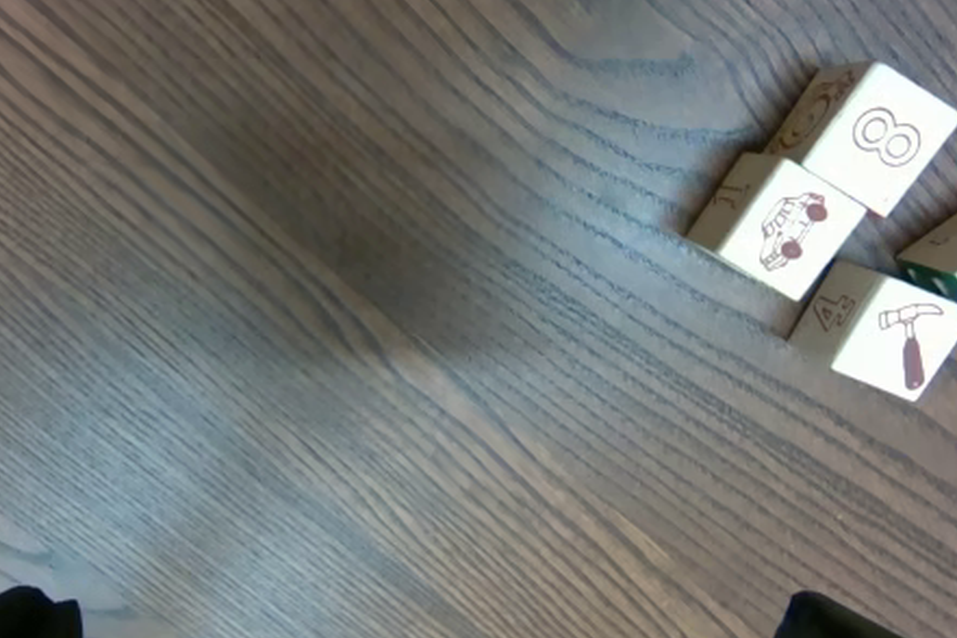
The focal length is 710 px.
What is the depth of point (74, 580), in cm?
28.2
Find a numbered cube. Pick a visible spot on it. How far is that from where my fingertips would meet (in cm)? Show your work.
Where the fingertips would meet: at (394, 631), depth ≈ 9.5 cm
Numbered cube: at (869, 126), depth ≈ 18.5 cm
Ahead = object depth - fingertip depth = 18.5 - 9.5 = 9.0 cm
Right of the fingertips ≈ 12.5 cm
Down from the fingertips ≈ -10.1 cm
Straight-line distance = sqrt(ahead^2 + right^2 + down^2) = sqrt(9.0^2 + 12.5^2 + (-10.1)^2) = 18.4 cm
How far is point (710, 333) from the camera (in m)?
0.238
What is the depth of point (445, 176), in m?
0.224
